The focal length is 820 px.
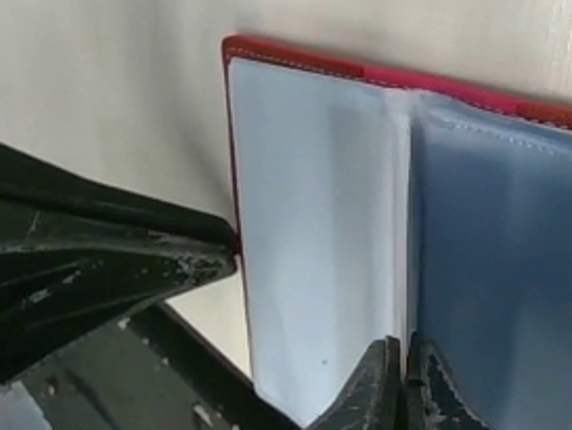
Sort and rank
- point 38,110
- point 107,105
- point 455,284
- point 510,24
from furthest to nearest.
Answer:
point 38,110 → point 107,105 → point 455,284 → point 510,24

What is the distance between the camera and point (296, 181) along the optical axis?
0.649ft

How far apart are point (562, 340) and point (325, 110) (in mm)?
73

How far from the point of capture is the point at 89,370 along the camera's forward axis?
1.257 ft

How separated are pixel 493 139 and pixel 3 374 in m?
0.160

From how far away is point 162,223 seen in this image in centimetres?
22.6

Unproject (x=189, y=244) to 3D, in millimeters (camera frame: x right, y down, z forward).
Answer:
(-25, 8, 227)

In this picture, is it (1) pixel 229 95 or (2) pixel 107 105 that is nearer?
(1) pixel 229 95

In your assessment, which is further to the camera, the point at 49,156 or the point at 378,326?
the point at 49,156

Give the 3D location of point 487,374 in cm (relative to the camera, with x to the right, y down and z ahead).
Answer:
(4.0, 3.2, 16.0)

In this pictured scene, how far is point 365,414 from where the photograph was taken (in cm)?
10.2

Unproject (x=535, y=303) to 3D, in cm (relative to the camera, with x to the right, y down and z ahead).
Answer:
(4.5, 1.6, 14.4)

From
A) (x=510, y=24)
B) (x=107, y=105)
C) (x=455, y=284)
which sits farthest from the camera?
(x=107, y=105)

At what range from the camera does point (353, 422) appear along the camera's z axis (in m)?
0.100

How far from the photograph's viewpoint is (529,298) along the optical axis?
0.475 feet

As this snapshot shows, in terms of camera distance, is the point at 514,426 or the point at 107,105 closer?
the point at 514,426

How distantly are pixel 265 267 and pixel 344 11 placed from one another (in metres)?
0.074

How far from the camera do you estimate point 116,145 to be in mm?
303

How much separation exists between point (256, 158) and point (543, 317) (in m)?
0.092

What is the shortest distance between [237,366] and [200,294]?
26 millimetres

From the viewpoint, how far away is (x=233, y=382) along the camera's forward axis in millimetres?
279

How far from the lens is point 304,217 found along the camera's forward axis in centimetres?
19.9
